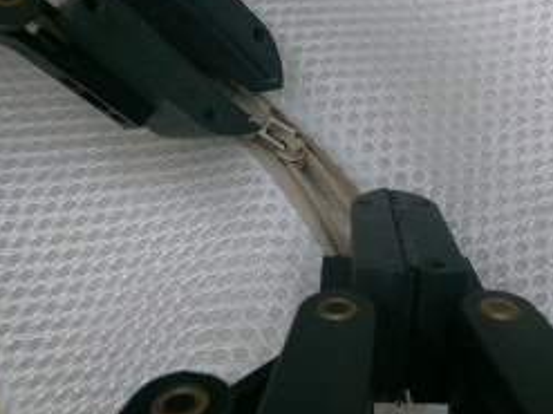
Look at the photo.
* **point <392, 27> vs point <551, 296> closest:** point <551, 296>
* **camera-to-zipper at <321, 204> distance:** 11.4 cm
* **larger camera distance point <92, 113> or point <547, 146>:** point <92, 113>
* **distance from camera to point <283, 175>:** 12.0 cm
* **point <70, 50> z-depth:** 8.6 cm
* **true distance the zipper at <321, 204> to point <280, 74>:** 3.1 cm
* **point <280, 74> camera range:** 10.6 cm
